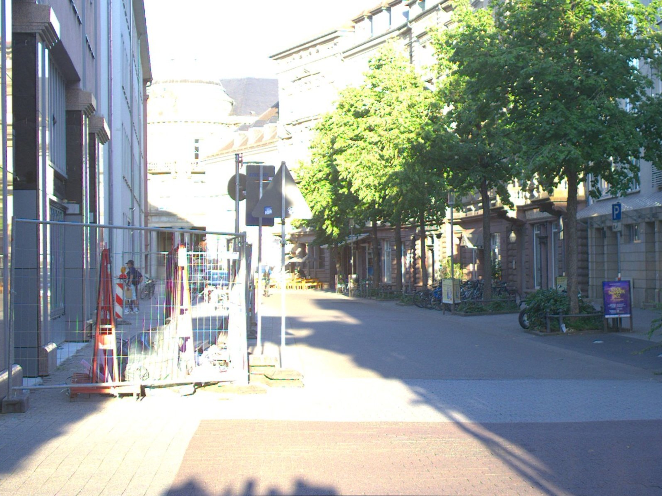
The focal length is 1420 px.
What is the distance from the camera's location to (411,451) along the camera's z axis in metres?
12.1

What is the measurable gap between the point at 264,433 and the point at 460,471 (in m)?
2.74

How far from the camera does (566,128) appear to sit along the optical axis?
3351 centimetres

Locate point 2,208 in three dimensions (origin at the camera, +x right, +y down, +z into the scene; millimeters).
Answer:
(-3552, -421, 15372)

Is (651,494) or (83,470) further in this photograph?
(83,470)

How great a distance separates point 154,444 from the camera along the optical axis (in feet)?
40.9

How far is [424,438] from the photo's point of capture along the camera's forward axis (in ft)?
42.3

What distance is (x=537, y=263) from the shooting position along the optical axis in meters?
65.0

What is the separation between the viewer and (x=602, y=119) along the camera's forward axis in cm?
3343

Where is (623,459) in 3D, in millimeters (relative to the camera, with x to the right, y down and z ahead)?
(2356, 1689, 11389)

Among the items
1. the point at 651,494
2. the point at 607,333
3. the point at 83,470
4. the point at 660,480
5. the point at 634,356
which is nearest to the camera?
the point at 651,494

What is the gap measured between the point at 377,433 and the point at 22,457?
340 centimetres

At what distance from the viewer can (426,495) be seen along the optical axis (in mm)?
9803

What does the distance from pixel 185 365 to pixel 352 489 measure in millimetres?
7469

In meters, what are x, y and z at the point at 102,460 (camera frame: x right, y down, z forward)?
(-1.84, 1.70, 11.44)

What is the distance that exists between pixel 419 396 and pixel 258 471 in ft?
23.1

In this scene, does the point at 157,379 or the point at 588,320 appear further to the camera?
the point at 588,320

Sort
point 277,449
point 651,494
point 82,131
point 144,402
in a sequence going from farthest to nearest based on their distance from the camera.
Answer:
point 82,131, point 144,402, point 277,449, point 651,494

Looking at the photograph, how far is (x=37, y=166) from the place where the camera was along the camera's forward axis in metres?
21.1

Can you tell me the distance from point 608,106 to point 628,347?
7.42 meters

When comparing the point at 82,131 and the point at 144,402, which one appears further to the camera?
the point at 82,131

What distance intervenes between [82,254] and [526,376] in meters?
13.4

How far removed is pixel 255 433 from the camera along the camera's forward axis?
13.1 meters
